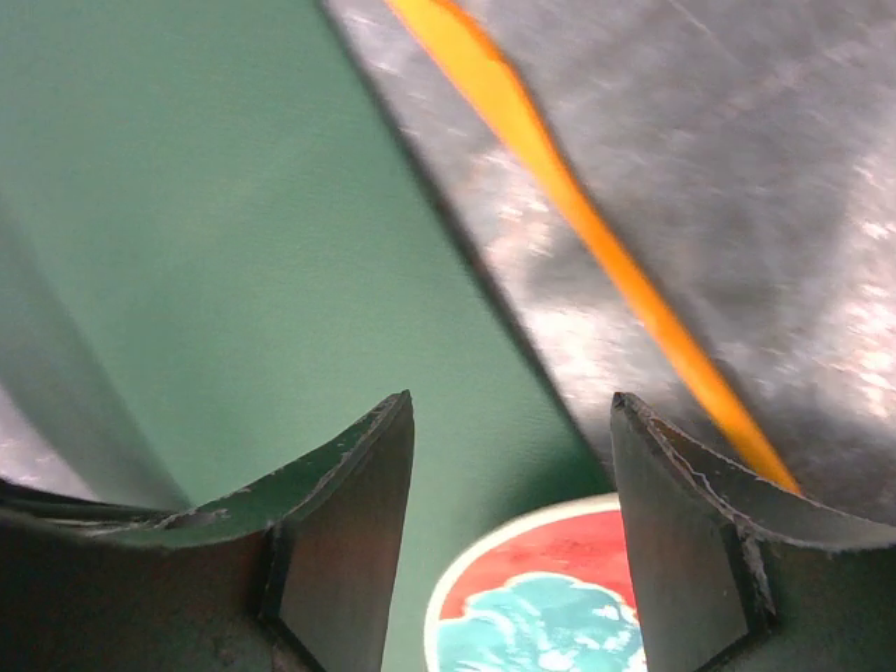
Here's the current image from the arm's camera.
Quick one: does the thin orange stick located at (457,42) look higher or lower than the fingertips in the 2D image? The thin orange stick located at (457,42) is higher in the 2D image.
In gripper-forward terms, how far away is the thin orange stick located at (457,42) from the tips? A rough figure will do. Measured along the approach axis, the fingertips are short of the thin orange stick located at (457,42) by 3 inches.
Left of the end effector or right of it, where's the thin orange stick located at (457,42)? To bring the tool in line with the thin orange stick located at (457,42), nudge it left.
